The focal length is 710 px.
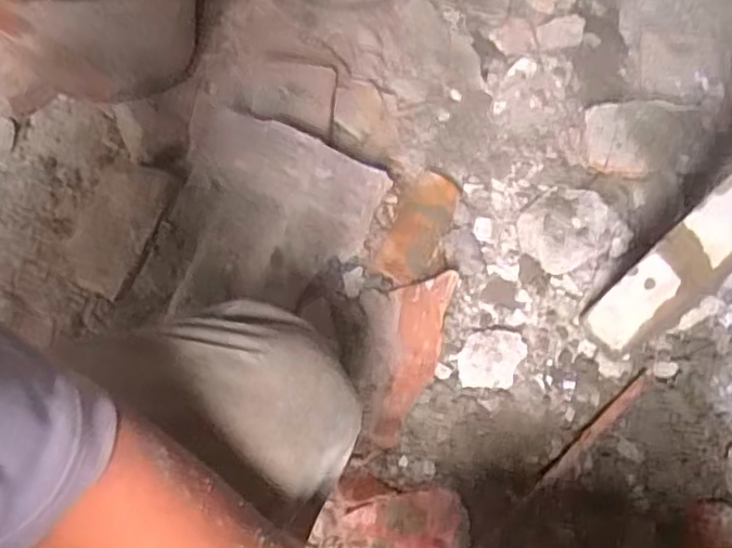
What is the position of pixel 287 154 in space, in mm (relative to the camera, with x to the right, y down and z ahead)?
(-75, -116, 701)

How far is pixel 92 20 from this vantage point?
0.64 meters

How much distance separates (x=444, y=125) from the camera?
31.43 inches

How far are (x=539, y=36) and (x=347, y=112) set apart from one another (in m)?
0.24

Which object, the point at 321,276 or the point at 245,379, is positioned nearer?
the point at 245,379

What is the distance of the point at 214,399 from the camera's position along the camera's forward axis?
1.425 feet

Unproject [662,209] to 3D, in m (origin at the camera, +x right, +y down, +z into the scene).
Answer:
(0.322, -0.070, 0.748)

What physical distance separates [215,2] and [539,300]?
0.49m

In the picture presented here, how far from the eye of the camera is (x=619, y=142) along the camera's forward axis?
76.4 centimetres

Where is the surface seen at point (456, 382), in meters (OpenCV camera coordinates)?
(0.092, 0.110, 0.704)

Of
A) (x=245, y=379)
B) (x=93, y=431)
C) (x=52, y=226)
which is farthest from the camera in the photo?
(x=52, y=226)

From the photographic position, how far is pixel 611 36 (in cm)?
82.4

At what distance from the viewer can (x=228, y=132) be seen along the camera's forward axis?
2.406 feet

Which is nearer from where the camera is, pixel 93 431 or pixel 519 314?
pixel 93 431

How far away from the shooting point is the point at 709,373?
71.1 centimetres

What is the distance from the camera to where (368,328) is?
702mm

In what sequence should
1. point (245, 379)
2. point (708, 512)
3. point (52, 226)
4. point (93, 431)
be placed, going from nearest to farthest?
point (93, 431) → point (245, 379) → point (708, 512) → point (52, 226)

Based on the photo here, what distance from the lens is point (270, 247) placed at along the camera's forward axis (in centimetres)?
70.3

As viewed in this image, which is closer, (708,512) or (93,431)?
(93,431)

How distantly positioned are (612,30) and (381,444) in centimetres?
54.9

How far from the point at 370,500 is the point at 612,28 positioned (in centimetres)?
60.3

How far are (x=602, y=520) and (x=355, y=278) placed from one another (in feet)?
1.12

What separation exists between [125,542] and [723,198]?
46.5cm
